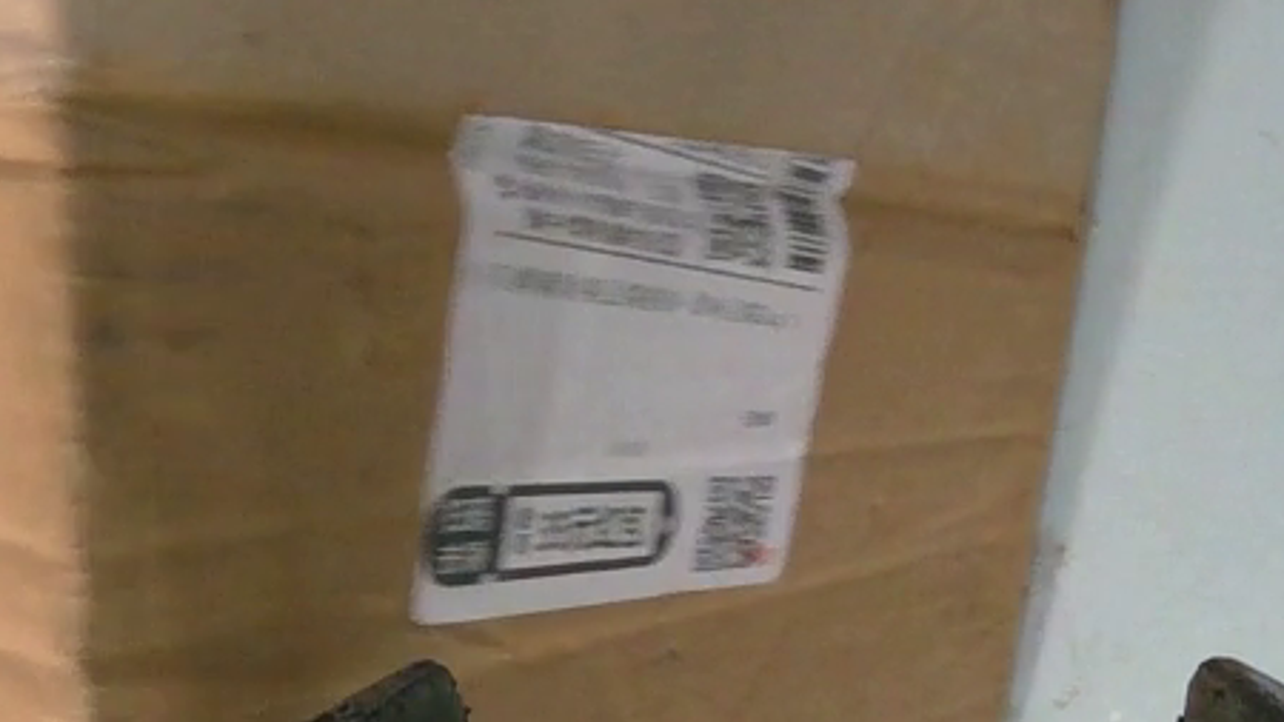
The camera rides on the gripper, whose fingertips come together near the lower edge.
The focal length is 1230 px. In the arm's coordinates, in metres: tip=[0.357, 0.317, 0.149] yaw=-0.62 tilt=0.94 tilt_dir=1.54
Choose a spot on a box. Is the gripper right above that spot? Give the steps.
Box: pixel (87, 84)
Going straight down, the gripper lands at: (1228, 543)
Error right in the image ≈ -0.033 m
Error up in the image ≈ 0.065 m
Image right, in the arm's axes = (cos(yaw), sin(yaw)) = (cos(-0.62), sin(-0.62)) = (0.814, -0.581)
Image up, in the arm's axes = (-sin(yaw), cos(yaw)) = (0.581, 0.814)
Move = error right × image right + error up × image up = -0.033 × (0.814, -0.581) + 0.065 × (0.581, 0.814) = (0.011, 0.072) m
New position = tip + move = (0.357, 0.317) + (0.011, 0.072) = (0.368, 0.389) m
Length of the move = √(0.011² + 0.072²) = 0.073 m
Lined up (within 0.02 m)? 0.073 ≥ 0.02, so no
